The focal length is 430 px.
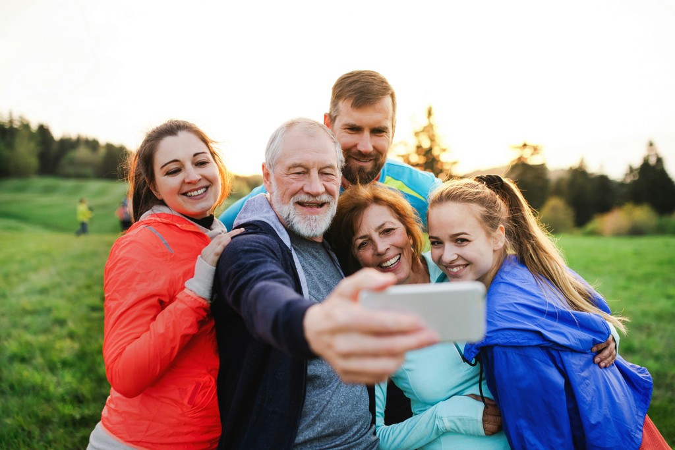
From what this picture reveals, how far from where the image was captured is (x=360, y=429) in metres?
2.56

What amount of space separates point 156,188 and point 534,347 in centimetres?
248

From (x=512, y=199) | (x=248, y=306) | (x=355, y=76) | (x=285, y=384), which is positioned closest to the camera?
(x=248, y=306)

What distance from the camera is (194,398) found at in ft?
7.77

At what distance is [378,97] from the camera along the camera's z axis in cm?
423

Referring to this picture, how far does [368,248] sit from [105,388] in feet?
13.5

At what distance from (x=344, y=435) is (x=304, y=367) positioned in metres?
0.57

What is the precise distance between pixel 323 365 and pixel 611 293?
410 inches

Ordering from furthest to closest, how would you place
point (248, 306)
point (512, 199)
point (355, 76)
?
point (355, 76), point (512, 199), point (248, 306)

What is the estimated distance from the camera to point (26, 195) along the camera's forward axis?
98.9 feet

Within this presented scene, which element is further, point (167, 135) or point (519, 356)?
point (167, 135)

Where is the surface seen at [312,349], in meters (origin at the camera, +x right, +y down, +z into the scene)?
(-0.07, 0.36, 1.25)

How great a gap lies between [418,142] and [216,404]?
44996 mm

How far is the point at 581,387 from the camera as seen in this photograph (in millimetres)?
2383

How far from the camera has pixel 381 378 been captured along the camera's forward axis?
1066 mm

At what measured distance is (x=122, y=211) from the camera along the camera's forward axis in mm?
19703

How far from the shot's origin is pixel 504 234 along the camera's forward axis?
3.10 meters

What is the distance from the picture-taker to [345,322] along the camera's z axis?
3.52 ft

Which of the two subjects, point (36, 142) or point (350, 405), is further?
point (36, 142)

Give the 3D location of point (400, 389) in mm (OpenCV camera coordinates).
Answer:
(455, 1191, 3121)

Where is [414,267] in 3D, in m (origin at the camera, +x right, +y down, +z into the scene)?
(0.60, 0.32, 3.32)

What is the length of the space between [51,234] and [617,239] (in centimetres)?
3142

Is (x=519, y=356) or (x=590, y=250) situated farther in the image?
(x=590, y=250)
